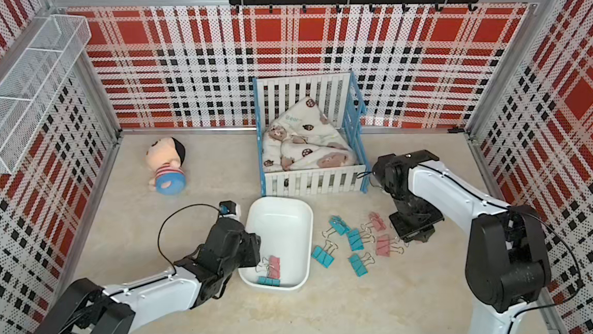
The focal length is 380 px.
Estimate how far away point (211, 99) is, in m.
1.211
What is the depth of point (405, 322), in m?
0.855
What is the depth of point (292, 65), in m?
1.116
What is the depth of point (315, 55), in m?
1.085
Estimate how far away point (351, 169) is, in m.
1.014
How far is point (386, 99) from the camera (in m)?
1.221
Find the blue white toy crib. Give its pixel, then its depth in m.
(312, 140), 1.175 m
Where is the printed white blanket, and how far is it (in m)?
(302, 138), 1.185 m
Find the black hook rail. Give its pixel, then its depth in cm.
(440, 0), 89.9 cm
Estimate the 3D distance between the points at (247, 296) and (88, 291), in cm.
47.0
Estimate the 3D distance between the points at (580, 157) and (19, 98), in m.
1.204
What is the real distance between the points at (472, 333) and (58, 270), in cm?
95.0
